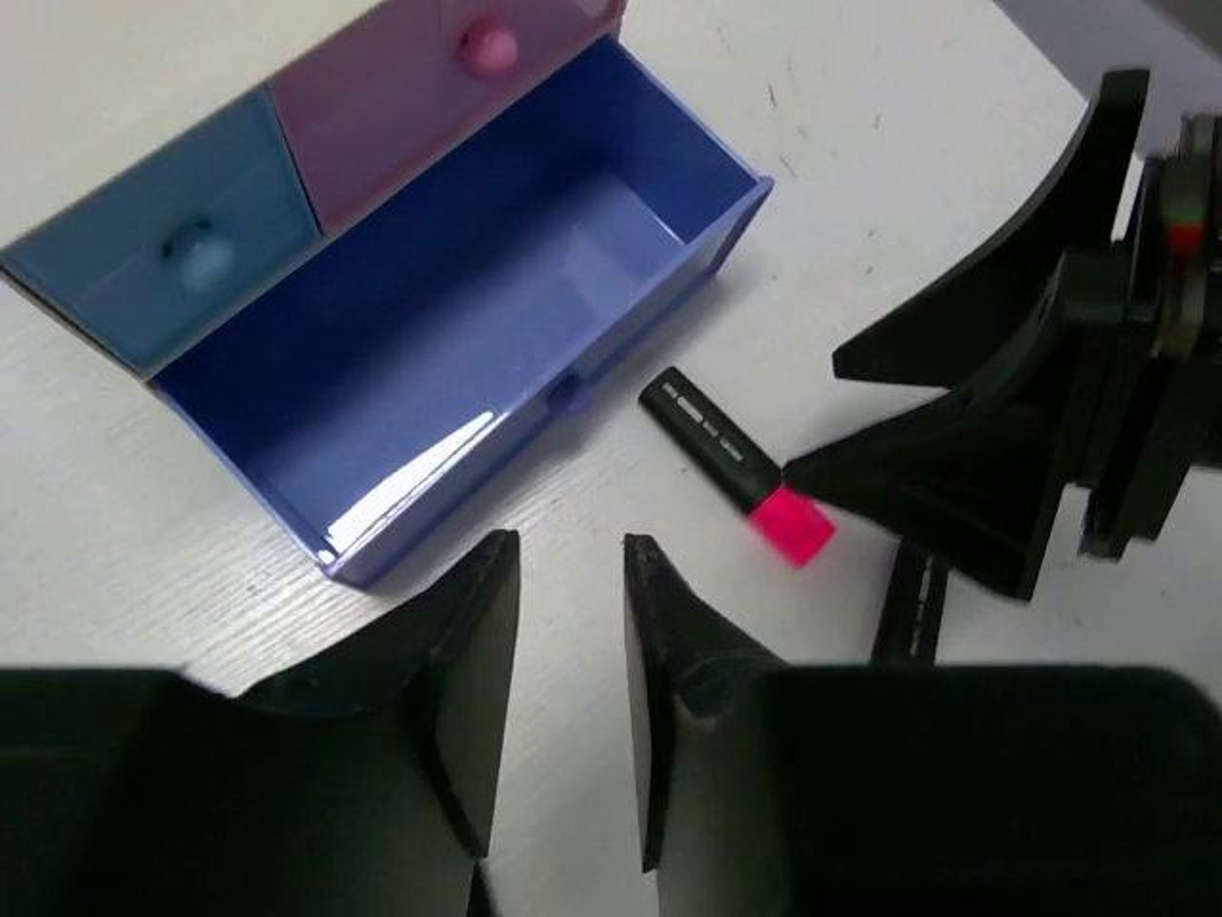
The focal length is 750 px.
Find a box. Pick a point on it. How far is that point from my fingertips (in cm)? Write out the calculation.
Where the fingertips would meet: pixel (569, 550), depth ≈ 14.9 cm
Box: pixel (468, 277), depth ≈ 34.7 cm
Forward = object depth - fingertip depth = 34.7 - 14.9 = 19.8 cm
Right of the fingertips ≈ -5.4 cm
Down from the fingertips ≈ -10.4 cm
Distance = √(forward² + right² + down²) = √(19.8² + (-5.4)² + (-10.4)²) = 23.0 cm
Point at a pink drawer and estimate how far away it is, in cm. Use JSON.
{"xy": [384, 96], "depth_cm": 22.6}
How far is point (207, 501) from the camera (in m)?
0.31
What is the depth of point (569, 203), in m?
0.36
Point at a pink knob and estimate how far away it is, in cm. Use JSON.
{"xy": [489, 42], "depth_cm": 23.7}
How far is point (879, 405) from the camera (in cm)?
36.3
